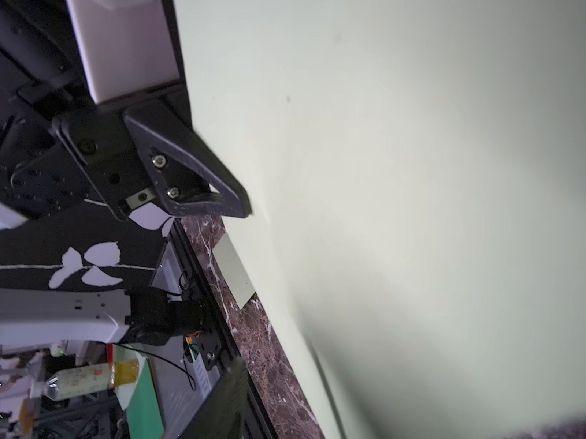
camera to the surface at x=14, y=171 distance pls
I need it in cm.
about 16.8 centimetres

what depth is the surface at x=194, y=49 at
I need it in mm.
about 98 millimetres

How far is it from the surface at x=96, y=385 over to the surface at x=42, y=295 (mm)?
about 472 millimetres

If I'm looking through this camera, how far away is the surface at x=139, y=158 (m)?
about 0.137 metres

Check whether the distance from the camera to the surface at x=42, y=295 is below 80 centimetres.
yes

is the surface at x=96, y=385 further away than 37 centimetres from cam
yes

